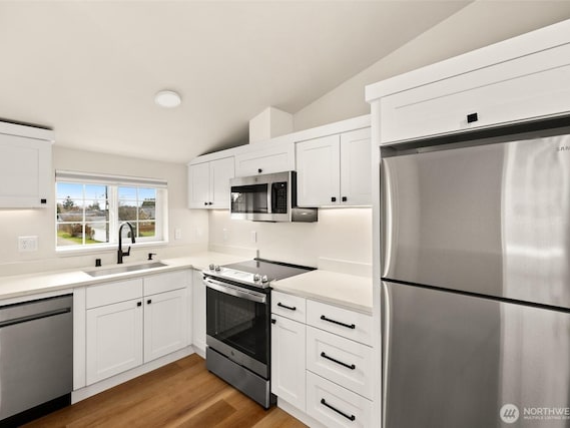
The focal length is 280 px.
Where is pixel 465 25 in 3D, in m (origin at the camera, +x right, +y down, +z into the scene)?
(1.15, -1.21, 1.88)

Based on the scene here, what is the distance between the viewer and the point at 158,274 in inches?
101

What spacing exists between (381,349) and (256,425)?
44.2 inches

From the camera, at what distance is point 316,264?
2.64 m

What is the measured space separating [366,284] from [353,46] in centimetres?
172

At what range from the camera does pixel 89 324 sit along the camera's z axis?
7.01ft

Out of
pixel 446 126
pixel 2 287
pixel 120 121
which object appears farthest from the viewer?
pixel 120 121

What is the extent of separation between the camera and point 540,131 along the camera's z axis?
4.24ft

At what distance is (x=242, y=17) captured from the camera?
5.60ft

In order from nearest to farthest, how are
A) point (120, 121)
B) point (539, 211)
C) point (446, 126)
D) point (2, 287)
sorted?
point (539, 211) < point (446, 126) < point (2, 287) < point (120, 121)

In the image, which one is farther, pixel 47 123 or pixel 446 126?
pixel 47 123

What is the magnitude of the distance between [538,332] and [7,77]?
10.2ft

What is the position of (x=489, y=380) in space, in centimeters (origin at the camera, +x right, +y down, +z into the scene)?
(82, 67, 119)

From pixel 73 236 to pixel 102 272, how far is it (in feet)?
1.67

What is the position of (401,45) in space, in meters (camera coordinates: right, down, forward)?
(0.85, -1.24, 2.14)

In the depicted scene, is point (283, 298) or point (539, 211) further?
point (283, 298)

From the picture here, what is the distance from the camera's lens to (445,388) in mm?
1282

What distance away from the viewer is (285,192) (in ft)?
7.76

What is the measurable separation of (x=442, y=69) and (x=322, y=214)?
1.48 meters

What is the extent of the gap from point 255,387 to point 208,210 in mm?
2219

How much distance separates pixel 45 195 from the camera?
2211mm

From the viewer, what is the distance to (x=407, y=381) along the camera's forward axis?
1.38 metres

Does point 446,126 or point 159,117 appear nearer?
point 446,126
